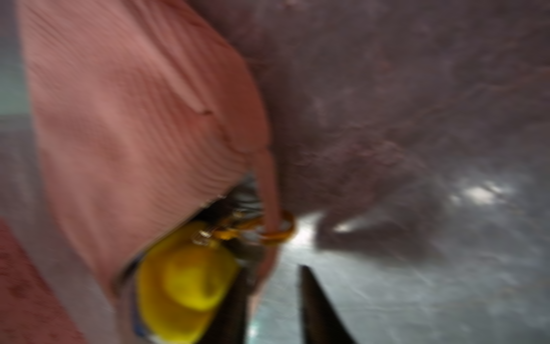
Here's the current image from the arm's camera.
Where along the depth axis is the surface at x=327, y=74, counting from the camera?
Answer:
About 7.7 cm.
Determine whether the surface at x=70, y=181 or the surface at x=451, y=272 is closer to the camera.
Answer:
The surface at x=451, y=272.
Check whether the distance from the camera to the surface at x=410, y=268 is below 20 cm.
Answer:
Yes.
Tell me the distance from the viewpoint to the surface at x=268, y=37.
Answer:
About 8.2 cm.
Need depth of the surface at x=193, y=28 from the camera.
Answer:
About 7.3 cm.
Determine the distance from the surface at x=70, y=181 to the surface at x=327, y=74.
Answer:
About 16.5 cm.
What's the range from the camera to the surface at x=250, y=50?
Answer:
About 8.7 cm.
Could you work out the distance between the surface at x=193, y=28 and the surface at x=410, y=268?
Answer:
About 13.0 cm.
